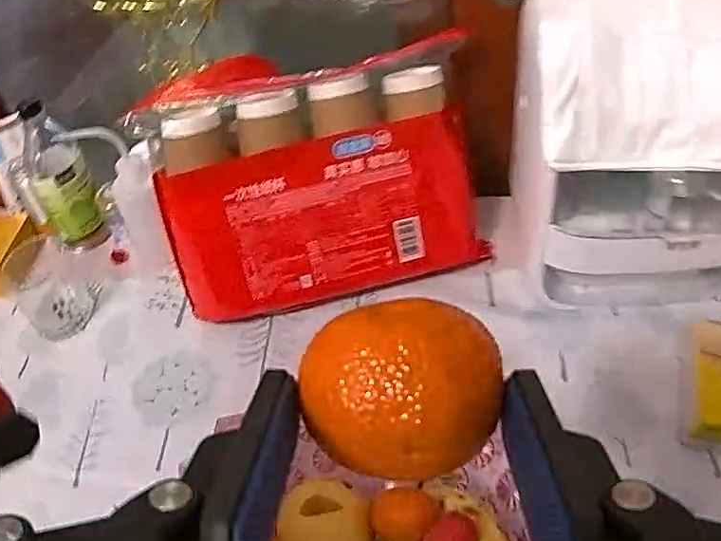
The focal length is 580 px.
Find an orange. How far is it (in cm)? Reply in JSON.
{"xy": [398, 382], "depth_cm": 10.4}
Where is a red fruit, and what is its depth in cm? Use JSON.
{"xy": [452, 536], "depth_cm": 32.2}
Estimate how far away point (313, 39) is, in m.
0.599
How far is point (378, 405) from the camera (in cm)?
10.4
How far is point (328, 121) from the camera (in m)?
0.499
